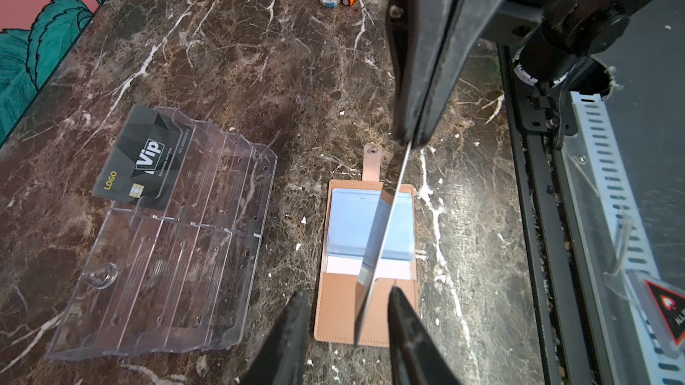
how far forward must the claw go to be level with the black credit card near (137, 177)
approximately 14 cm
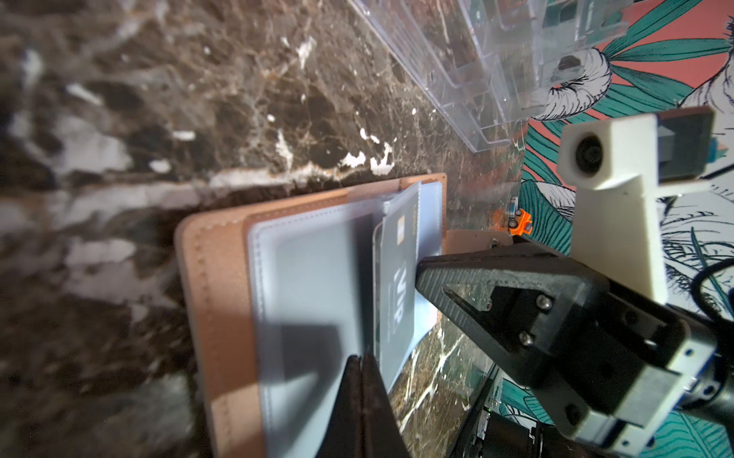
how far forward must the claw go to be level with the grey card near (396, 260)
approximately 3 cm
